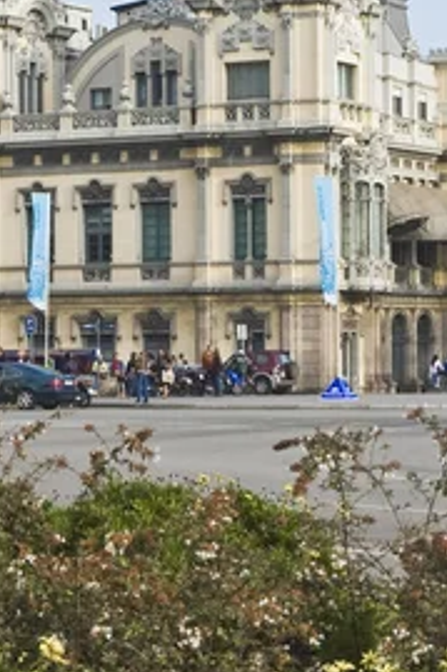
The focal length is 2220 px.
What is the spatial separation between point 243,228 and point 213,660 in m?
72.2

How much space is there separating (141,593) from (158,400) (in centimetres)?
5832

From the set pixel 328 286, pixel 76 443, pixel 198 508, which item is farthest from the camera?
pixel 328 286

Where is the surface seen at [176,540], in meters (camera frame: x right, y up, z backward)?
(-0.19, -0.81, -8.82)

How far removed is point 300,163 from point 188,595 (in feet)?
231

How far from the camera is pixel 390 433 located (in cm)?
4054

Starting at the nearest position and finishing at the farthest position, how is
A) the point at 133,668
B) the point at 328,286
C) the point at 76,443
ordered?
the point at 133,668 < the point at 76,443 < the point at 328,286

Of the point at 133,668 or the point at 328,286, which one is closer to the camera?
the point at 133,668

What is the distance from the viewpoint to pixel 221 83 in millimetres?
79847

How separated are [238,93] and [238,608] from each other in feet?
239

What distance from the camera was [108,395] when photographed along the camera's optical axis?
243 feet

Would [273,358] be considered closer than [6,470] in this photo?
No

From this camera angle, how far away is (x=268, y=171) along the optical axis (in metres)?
78.8

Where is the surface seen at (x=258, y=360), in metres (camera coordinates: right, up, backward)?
(1.20, -0.86, -75.87)

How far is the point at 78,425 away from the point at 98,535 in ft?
117

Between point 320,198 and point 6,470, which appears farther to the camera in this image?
point 320,198

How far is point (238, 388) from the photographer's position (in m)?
74.8

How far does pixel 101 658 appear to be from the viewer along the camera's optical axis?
741 centimetres

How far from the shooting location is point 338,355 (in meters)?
77.8

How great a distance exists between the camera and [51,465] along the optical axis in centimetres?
1067

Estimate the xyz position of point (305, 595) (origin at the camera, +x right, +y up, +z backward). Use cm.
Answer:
(32, -99, -848)

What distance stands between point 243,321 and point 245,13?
1092cm

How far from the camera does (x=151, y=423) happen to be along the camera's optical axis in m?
46.1
